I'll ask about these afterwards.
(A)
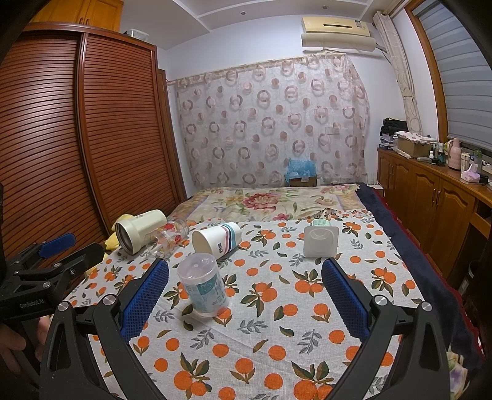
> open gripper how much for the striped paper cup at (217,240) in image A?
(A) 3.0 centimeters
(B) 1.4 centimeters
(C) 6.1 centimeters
C
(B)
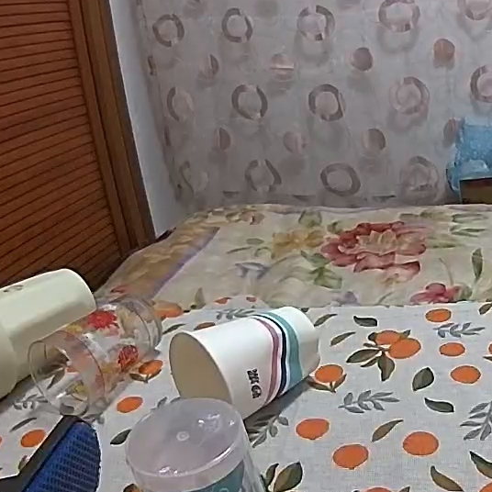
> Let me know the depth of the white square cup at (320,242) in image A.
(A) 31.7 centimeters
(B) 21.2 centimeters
A
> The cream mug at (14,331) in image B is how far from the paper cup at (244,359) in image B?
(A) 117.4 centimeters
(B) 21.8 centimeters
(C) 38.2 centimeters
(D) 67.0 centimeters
B
